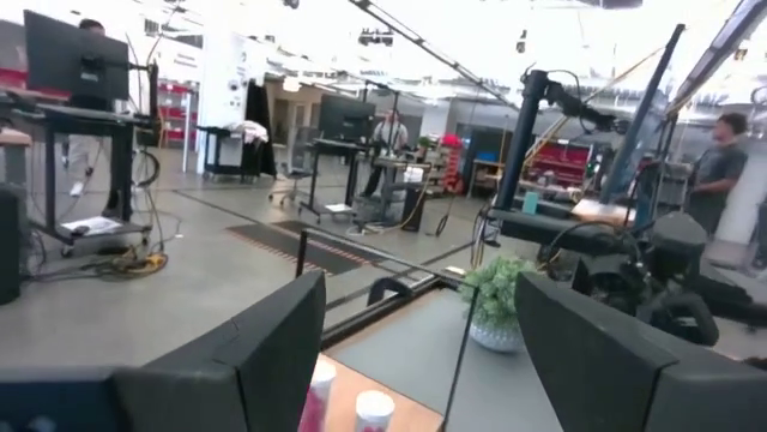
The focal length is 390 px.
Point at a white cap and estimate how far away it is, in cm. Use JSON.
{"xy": [374, 402], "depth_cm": 30.0}
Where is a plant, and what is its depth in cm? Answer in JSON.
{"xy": [494, 277], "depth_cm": 57.1}
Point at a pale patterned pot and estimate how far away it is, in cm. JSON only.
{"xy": [499, 340], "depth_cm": 51.1}
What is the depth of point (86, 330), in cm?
170.6
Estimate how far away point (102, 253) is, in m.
2.41
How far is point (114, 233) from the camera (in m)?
2.63
